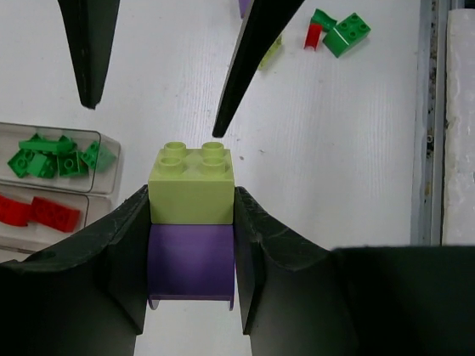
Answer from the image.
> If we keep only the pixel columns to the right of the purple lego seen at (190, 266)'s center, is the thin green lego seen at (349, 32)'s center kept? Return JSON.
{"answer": "yes"}
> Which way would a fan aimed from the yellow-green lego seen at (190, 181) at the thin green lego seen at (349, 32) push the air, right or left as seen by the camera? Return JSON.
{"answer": "right"}
